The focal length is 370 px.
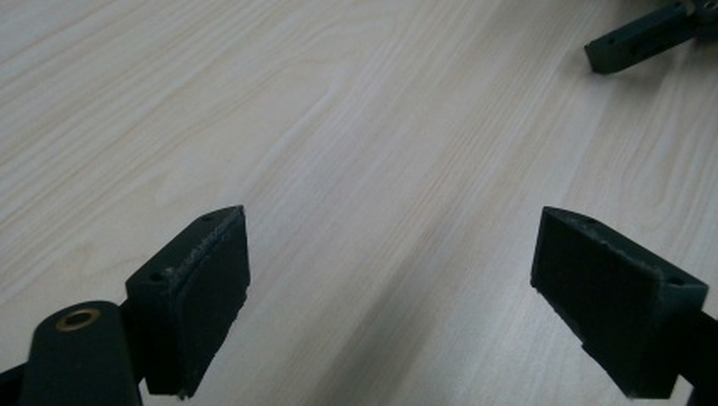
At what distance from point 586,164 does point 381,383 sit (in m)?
0.140

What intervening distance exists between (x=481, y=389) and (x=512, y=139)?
0.115 meters

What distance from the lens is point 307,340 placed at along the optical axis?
13.7 centimetres

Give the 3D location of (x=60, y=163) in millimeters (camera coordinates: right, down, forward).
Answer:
(-133, -18, 162)

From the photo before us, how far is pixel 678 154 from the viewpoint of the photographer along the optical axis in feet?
0.604

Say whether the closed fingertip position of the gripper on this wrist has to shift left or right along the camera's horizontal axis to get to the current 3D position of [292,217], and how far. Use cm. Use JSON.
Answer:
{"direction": "left", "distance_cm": 3.8}

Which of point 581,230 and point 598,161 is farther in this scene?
point 598,161

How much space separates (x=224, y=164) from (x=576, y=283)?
0.143 m

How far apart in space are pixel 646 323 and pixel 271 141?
0.151 metres

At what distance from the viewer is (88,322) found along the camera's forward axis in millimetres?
60

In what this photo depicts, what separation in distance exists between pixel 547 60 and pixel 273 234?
180 millimetres

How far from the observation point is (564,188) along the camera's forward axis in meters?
0.172

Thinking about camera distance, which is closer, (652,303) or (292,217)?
(652,303)

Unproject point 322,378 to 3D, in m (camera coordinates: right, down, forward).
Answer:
(-0.013, 0.063, 0.132)

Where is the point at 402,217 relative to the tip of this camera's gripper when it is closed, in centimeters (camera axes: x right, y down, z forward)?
(0.9, -0.1, 4.7)

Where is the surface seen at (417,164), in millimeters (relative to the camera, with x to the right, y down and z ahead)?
(27, -18, 173)

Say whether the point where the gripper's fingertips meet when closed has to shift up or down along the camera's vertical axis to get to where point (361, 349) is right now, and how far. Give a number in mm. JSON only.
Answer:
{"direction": "down", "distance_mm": 47}

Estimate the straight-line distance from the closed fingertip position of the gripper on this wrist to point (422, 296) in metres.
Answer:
0.047

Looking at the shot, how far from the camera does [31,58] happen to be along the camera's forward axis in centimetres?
18.7

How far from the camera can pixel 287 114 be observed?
180mm

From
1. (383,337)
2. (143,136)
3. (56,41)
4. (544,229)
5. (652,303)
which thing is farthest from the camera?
(56,41)

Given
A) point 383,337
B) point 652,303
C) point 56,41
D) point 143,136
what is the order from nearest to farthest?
point 652,303 → point 383,337 → point 143,136 → point 56,41

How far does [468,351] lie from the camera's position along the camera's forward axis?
0.456ft

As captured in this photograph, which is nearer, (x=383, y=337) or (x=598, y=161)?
(x=383, y=337)

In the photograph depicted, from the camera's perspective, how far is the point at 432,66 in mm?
200

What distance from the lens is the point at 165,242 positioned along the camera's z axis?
0.150 metres

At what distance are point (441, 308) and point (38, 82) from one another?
219 millimetres
